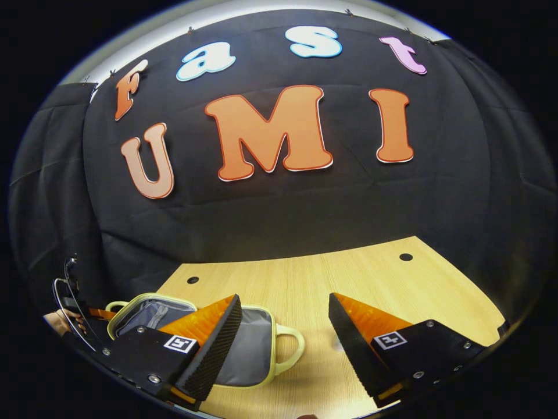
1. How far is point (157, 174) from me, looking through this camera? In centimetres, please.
It's roughly 60.7 centimetres from the lens.
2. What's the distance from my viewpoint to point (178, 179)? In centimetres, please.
61.4 centimetres from the camera.
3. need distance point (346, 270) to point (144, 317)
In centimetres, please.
My estimate is 72.4 centimetres.
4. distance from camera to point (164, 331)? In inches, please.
Depth: 2.7 inches.
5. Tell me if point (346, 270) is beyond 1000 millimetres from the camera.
No
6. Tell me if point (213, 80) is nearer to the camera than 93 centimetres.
Yes
